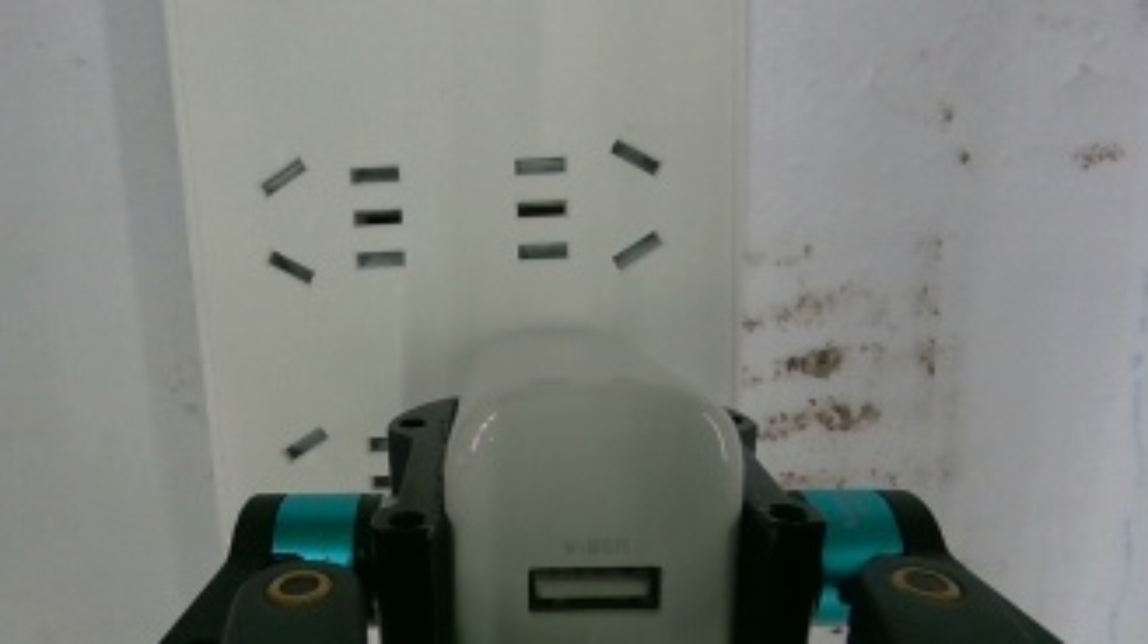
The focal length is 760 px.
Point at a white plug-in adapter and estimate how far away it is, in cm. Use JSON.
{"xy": [593, 460], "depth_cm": 7.7}
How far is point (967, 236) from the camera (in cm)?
14.0
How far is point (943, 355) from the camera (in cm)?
14.4
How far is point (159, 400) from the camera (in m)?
0.155
